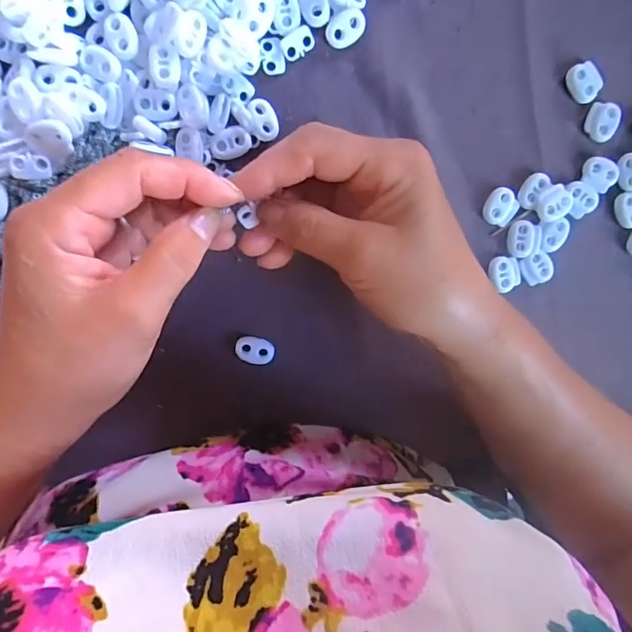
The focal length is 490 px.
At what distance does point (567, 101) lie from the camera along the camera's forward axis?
28.9 cm

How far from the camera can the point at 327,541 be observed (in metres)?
0.18

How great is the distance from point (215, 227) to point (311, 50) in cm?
12.6

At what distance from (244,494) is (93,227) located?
146mm

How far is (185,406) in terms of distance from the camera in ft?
0.99

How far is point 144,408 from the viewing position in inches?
11.59

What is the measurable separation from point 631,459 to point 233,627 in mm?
221

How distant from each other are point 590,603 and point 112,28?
326 millimetres

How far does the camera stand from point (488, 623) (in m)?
0.16

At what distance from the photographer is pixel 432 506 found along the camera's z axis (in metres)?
0.19

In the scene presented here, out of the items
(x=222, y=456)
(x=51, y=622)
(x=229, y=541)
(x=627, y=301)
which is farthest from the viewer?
(x=627, y=301)

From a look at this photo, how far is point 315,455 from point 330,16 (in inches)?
9.46

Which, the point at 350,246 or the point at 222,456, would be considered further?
the point at 222,456

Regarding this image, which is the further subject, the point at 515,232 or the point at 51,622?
the point at 515,232

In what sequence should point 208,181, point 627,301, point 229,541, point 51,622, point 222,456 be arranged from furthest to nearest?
1. point 627,301
2. point 222,456
3. point 208,181
4. point 229,541
5. point 51,622

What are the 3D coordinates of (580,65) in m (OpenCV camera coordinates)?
(0.155, -0.147, 0.281)

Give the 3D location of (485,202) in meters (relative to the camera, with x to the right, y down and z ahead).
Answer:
(0.102, -0.068, 0.291)

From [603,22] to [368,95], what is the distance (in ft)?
0.48

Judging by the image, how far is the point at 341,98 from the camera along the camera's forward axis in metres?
0.28

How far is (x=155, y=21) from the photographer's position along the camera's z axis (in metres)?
0.24

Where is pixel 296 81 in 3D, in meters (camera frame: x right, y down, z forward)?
(-0.011, -0.132, 0.274)

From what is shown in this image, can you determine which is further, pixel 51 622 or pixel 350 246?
pixel 350 246

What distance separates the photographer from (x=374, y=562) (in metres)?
0.18
